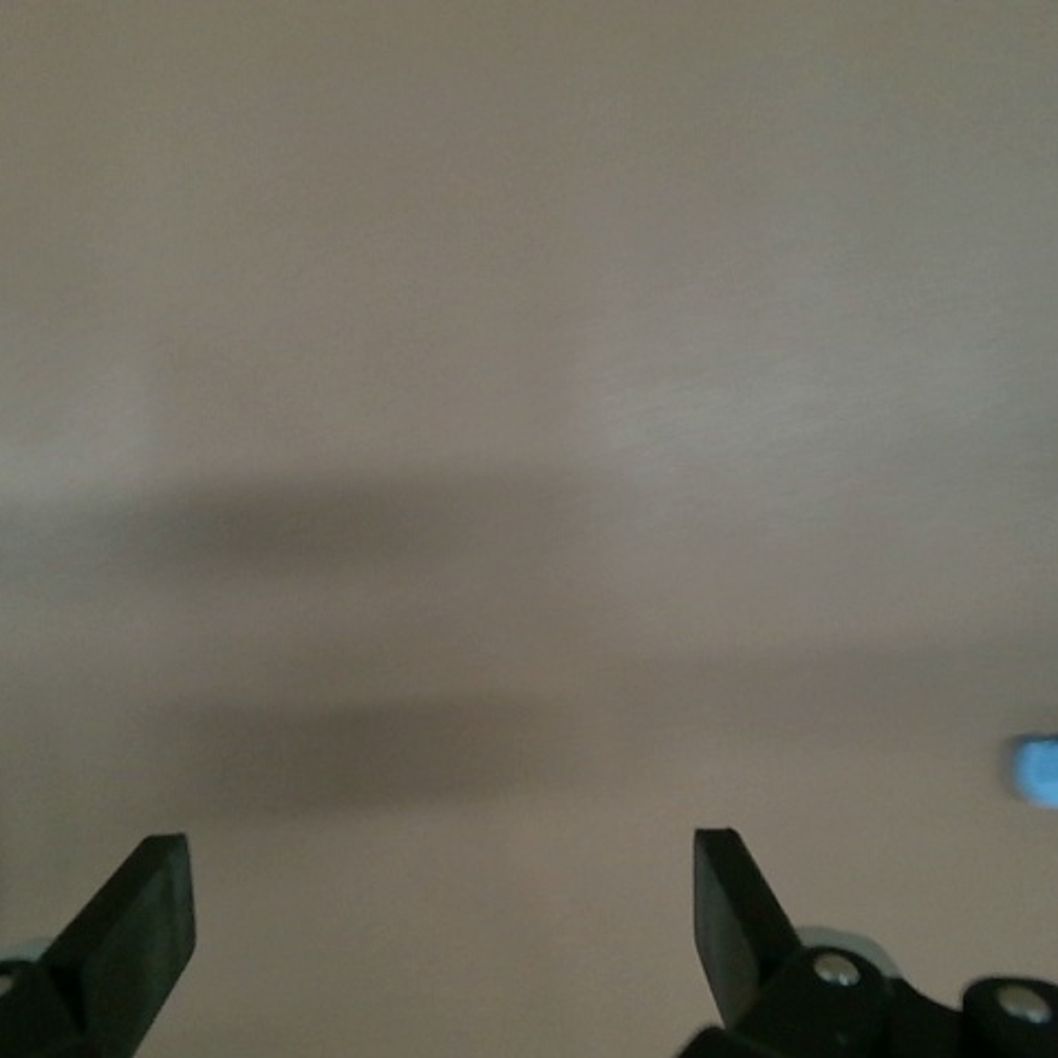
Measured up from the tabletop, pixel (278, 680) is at 0 in.
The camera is 11 in above the tabletop.
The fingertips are 5 in off the tabletop.
